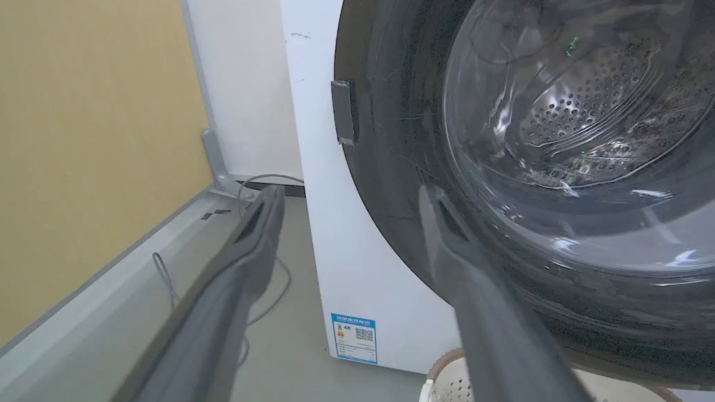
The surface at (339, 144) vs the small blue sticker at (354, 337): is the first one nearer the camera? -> Yep
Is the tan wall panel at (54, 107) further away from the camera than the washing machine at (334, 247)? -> Yep
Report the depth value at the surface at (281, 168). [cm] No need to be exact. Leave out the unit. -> 109
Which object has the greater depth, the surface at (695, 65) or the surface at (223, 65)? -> surface at (223, 65)
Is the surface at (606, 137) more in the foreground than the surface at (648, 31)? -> Nope
